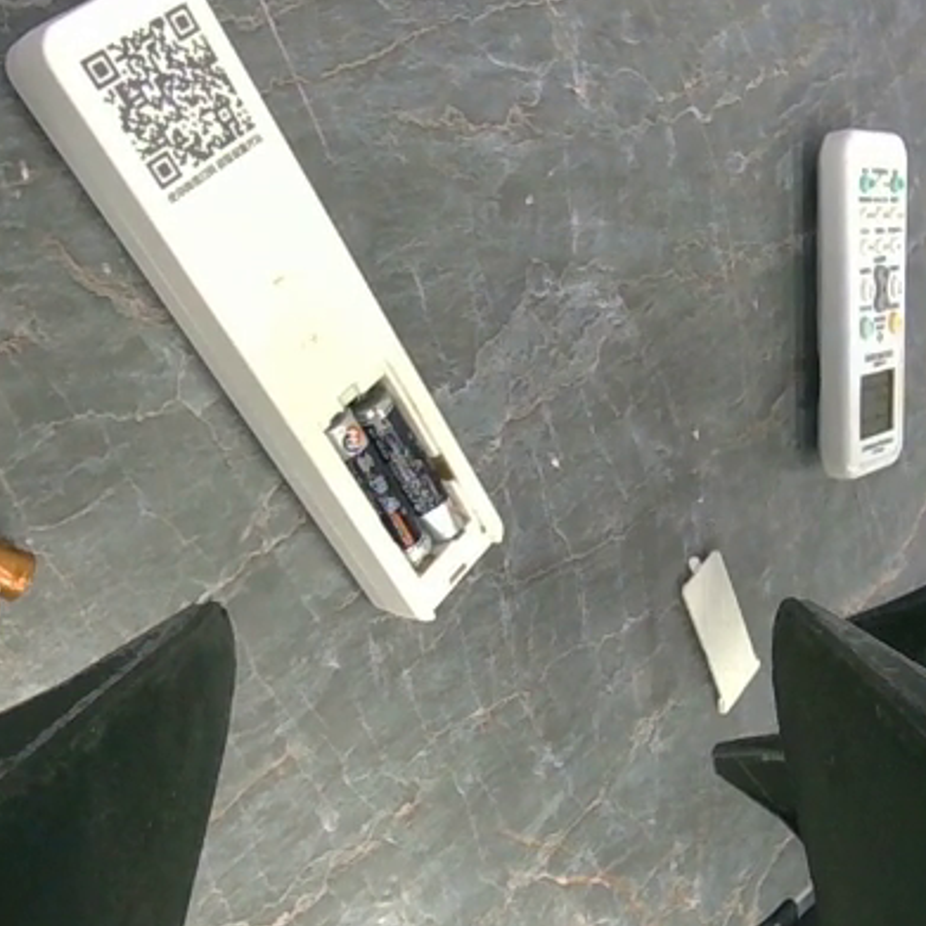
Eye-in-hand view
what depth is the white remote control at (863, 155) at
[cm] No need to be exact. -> Approximately 38 cm.
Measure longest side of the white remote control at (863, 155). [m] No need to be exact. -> Estimated 0.13 m.
